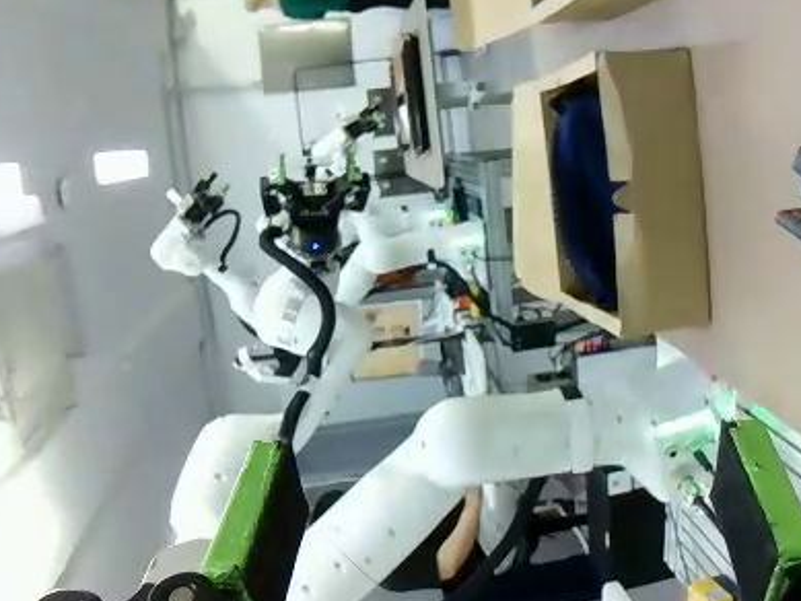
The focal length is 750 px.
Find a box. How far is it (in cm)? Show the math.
Location: (647, 89)
Edges: (600, 54), (615, 334)
Span in the image = sqrt((615 - 600)^2 + (334 - 54)^2) = 280 px
True span ≈ 24.0 cm
Distance from the camera = focal length * true span / span in the image = 750 * 24.0 / 280 = 64.3 cm
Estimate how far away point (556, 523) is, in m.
3.134
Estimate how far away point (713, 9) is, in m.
0.547
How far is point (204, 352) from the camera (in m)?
5.191
